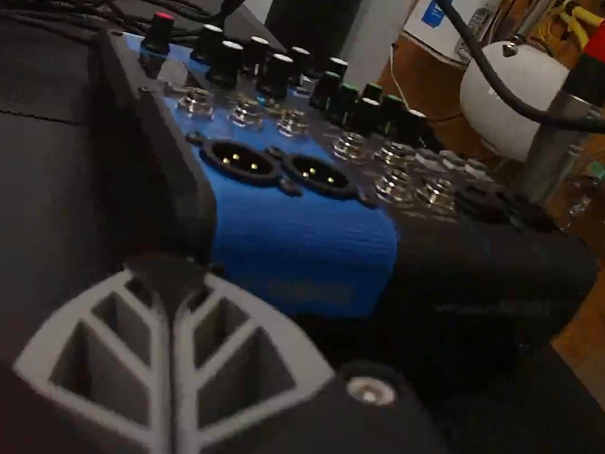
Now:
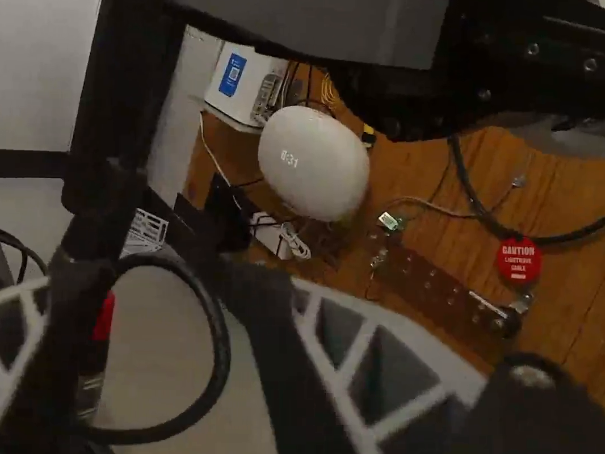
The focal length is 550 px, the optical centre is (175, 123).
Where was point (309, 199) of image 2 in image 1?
[513, 139]
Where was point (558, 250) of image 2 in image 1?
out of view
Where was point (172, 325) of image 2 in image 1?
hidden
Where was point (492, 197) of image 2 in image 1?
out of view
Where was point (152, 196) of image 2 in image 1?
hidden
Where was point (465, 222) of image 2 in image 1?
out of view
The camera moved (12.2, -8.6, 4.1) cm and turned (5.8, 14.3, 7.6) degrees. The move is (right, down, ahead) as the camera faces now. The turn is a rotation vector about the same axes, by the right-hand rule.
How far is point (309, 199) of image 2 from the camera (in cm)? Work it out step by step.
In image 1: (513, 139)
Lens distortion: too large to triangulate
Depth ≈ 111.4 cm
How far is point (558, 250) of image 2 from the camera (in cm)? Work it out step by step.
In image 1: out of view, so can't triangulate
Depth ≈ 82.6 cm
